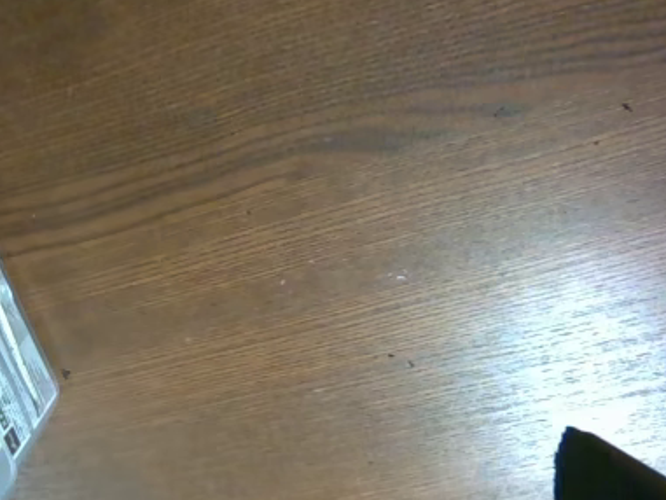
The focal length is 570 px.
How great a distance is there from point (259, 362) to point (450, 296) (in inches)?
3.89

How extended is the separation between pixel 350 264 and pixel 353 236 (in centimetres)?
1.4

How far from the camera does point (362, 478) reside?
30.9cm

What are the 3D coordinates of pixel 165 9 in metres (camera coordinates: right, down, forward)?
(-0.072, -0.103, 0.237)

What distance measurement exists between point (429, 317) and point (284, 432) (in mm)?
96

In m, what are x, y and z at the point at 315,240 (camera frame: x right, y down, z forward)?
(-0.009, -0.004, 0.271)

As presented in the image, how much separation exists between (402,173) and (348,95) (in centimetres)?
4.3

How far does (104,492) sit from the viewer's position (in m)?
0.298

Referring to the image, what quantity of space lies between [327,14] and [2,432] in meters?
0.221

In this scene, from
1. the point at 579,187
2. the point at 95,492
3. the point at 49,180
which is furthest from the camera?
the point at 95,492

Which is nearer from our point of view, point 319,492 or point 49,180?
point 49,180

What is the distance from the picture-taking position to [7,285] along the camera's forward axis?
25.1 centimetres

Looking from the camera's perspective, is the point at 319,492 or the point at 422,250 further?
the point at 319,492

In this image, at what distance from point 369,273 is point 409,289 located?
0.021 meters

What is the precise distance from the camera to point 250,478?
11.95 inches

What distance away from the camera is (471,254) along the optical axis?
0.280 meters

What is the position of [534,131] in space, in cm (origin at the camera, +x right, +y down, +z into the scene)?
(8.6, -5.2, 26.7)

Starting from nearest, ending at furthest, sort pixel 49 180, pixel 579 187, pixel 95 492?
pixel 49 180 → pixel 579 187 → pixel 95 492

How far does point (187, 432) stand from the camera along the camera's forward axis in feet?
0.961

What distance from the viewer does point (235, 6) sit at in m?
0.240

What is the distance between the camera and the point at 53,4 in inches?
9.09

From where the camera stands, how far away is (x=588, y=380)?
0.997ft

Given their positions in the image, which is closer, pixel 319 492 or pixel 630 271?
pixel 630 271
